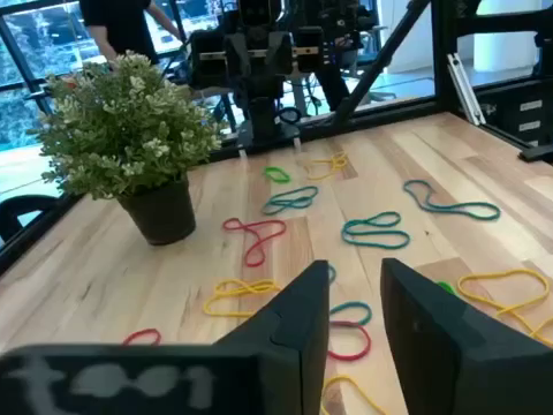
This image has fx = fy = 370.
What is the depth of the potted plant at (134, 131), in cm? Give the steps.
Real size ~ 14.2 cm
Opposite edges: (94, 197), (165, 81)
Size in pixels = sqrt((165 - 94)**2 + (197 - 81)**2) = 136 px
Distance = focal length * real size / size in pixels = 370 * 14.2 / 136 = 38.6 cm
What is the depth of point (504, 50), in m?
3.395
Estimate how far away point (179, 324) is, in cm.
33.7
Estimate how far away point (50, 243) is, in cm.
53.3
